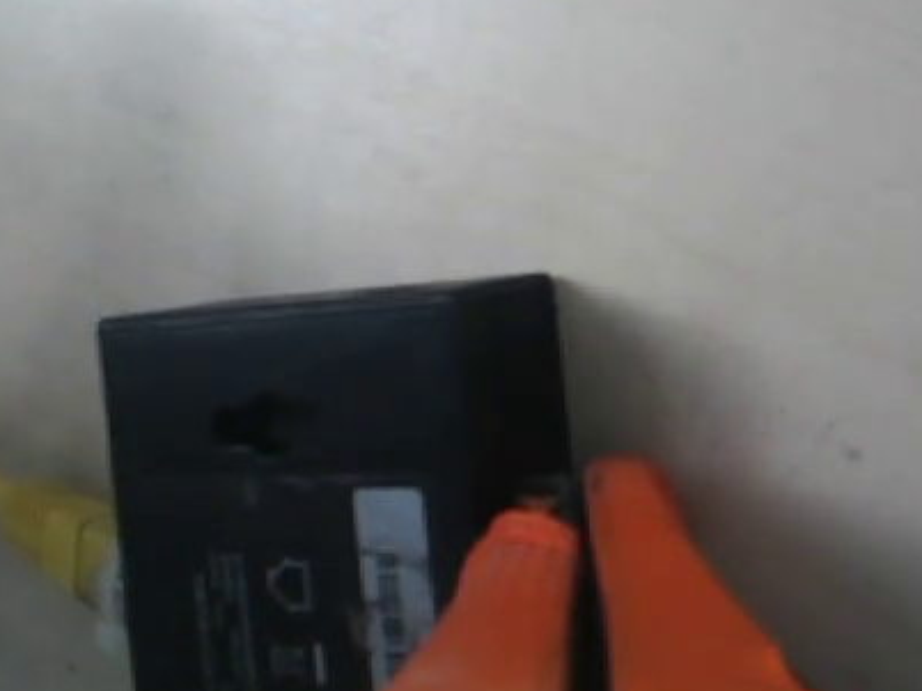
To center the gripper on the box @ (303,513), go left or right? left
